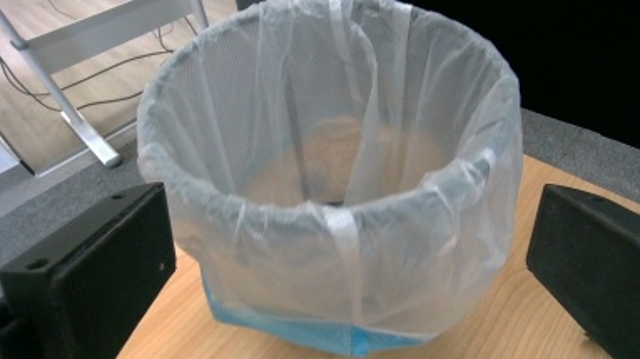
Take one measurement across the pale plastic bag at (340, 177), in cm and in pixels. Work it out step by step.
Real span ≈ 19.7 cm
Edge pixels: (146, 177), (518, 177)
Apparent span = 518 − 146 = 372 px
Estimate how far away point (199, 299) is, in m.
0.43
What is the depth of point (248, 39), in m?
0.30
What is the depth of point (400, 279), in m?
0.18
